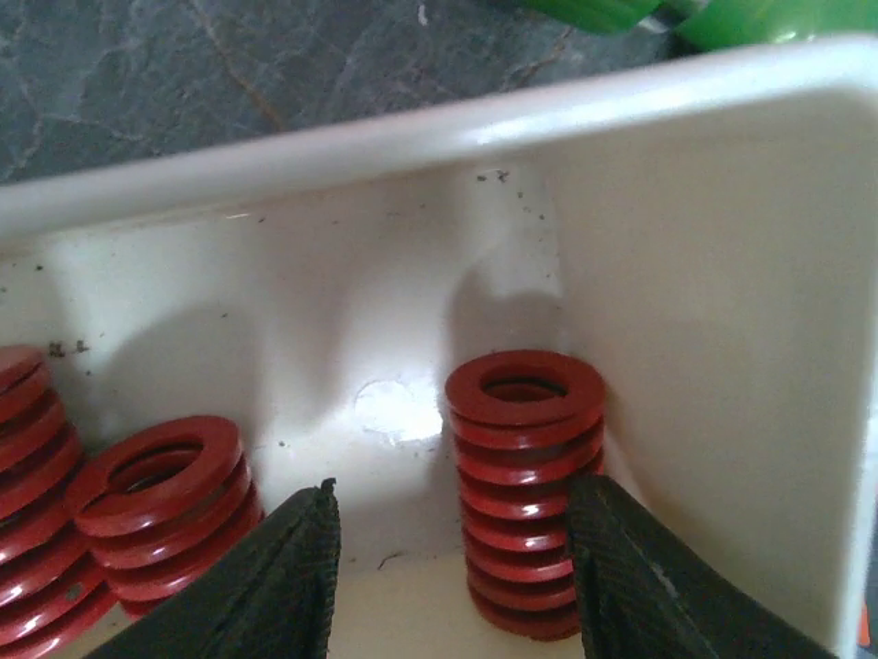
Question: Calculate the tool-frame translation, excluding approach, that aligns the gripper with the large spring seen at (166, 500).
[A] 5 cm to the left / 1 cm up
[B] 5 cm to the right / 1 cm up
Answer: [A]

Question: Operator question: how far should I jog the arm left/right and up/down to center on the white bin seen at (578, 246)?
[A] 3 cm to the right / 4 cm down
[B] 3 cm to the left / 4 cm down
[C] 3 cm to the right / 4 cm up
[D] 3 cm to the left / 4 cm up
Answer: [C]

Question: How far is the white bin beyond where the jaws currently end, along the gripper axis? No need to be exact.
Answer: 3 cm.

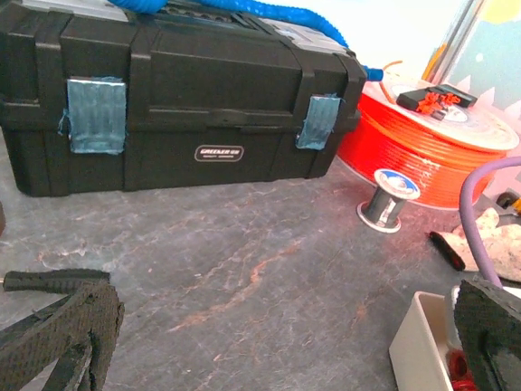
Question: How far is the black screwdriver beyond where the jaws currently end, along the gripper axis?
[A] 10 cm
[B] 23 cm
[C] 15 cm
[D] 35 cm
Answer: [C]

